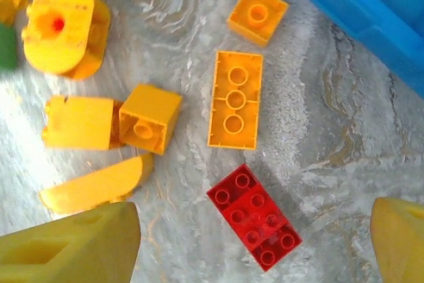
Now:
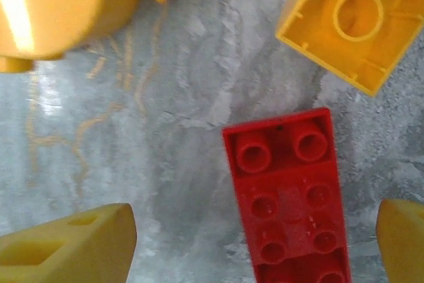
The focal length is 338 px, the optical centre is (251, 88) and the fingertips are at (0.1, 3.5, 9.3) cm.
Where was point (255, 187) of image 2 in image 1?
[230, 210]
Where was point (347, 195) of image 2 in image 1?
[287, 202]
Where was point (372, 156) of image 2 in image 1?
[287, 177]
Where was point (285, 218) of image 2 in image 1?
[250, 219]
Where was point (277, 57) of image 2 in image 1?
[220, 153]
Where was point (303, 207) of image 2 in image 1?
[255, 209]
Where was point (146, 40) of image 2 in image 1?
[163, 173]
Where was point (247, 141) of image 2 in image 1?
[216, 190]
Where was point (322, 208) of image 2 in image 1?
[262, 205]
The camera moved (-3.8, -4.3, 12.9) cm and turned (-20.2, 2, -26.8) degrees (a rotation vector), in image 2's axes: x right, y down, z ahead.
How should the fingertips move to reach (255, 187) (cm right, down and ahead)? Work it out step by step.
In image 1: (230, 210)
Lens distortion: small
Corrected for the turn = (230, 210) rotated by (20.2, -2, 26.8) degrees = (196, 66)
Disparity in y = 66 − 187 = -121 px
Pixels from centre = 66 − 88 = -22 px
Depth = (focal length × move down − pixels from centre × move ahead) / disparity = (338 × (-4.3) − (-22) × 12.9) / (-121) = (-1453.4 − (-283.8)) / (-121) = -1169.6 / (-121) = 9.7 cm
Right of the camera = (x − centre x) × depth / focal length = (255 − 251) × 9.7 / 338 = 0.1 cm
Down from the camera = (y − centre y) × depth / focal length = (187 − 88) × 9.7 / 338 = 2.8 cm
From the fingertips = (right, down, depth) − fingertips = (0.1, 2.8, 9.7) − (0.1, 3.5, 9.3) = (0.0, -0.7, 0.4) cm
Between the fingers? maybe
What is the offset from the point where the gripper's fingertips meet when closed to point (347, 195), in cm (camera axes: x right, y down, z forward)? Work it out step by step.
In image 1: (287, 202)
Lens distortion: small
Corrected for the turn = (287, 202) rotated by (20.2, -2, 26.8) degrees = (248, 84)
Disparity in y = 84 − 195 = -111 px
Pixels from centre = 84 − 88 = -4 px
Depth = (focal length × move down − pixels from centre × move ahead) / disparity = (338 × (-4.3) − (-4) × 12.9) / (-111) = (-1453.4 − (-51.6)) / (-111) = -1401.8 / (-111) = 12.6 cm
Right of the camera = (x − centre x) × depth / focal length = (347 − 251) × 12.6 / 338 = 3.6 cm
Down from the camera = (y − centre y) × depth / focal length = (195 − 88) × 12.6 / 338 = 4.0 cm
From the fingertips = (right, down, depth) − fingertips = (3.6, 4.0, 12.6) − (0.1, 3.5, 9.3) = (3.5, 0.5, 3.3) cm
Between the fingers? no
